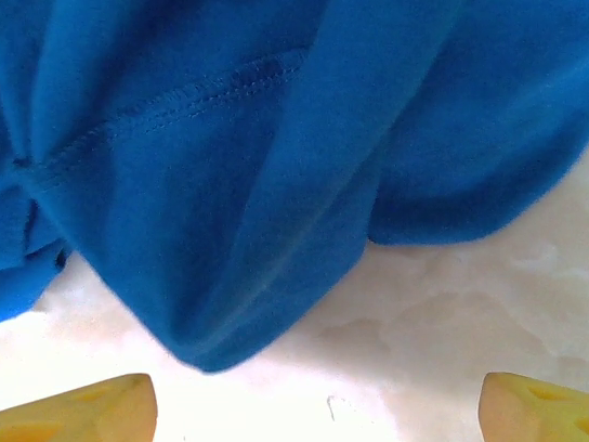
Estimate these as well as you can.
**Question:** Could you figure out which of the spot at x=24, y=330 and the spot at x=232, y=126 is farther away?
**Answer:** the spot at x=24, y=330

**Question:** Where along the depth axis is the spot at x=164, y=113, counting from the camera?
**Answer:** 10.1 cm

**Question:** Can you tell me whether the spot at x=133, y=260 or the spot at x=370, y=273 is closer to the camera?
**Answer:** the spot at x=133, y=260

